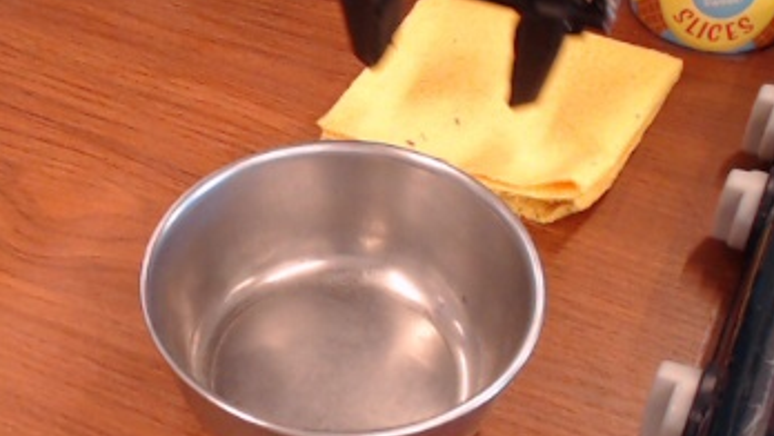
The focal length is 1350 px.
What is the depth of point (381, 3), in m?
0.474
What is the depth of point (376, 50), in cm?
48.7
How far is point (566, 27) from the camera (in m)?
0.436
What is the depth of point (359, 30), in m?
0.477
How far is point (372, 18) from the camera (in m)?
0.469
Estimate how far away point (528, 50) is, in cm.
44.8
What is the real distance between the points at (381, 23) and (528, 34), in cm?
5.9
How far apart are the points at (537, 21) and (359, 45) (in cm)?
7.1
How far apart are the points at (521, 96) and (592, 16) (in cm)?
4.2
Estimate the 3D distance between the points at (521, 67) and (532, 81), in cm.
0.7
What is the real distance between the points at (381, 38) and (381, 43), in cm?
0.2
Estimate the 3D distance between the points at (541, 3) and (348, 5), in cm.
7.0
